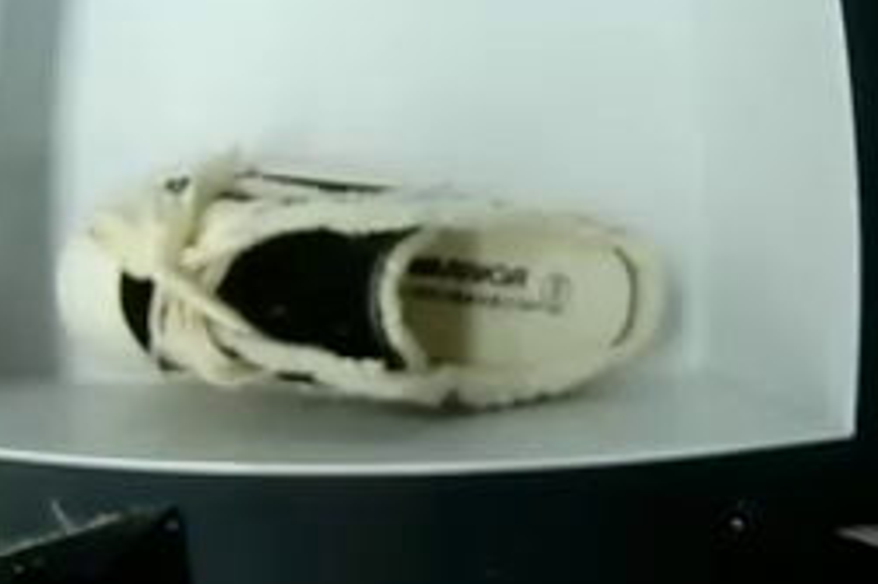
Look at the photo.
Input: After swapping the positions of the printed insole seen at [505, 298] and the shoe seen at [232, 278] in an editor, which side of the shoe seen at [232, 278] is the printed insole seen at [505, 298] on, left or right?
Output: left
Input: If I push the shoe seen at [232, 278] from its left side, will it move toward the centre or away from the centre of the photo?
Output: toward the centre
